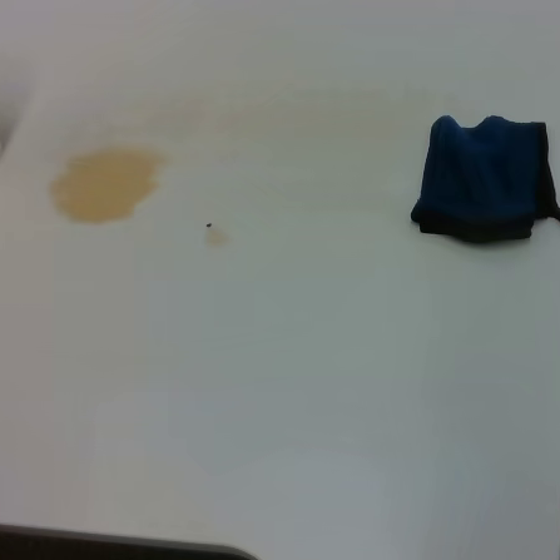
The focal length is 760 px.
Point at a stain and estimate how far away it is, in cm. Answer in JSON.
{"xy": [105, 184], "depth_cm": 62.5}
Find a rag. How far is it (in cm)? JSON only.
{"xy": [484, 178], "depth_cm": 59.7}
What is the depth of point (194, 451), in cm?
49.5
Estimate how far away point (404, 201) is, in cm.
60.7
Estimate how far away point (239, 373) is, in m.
0.525
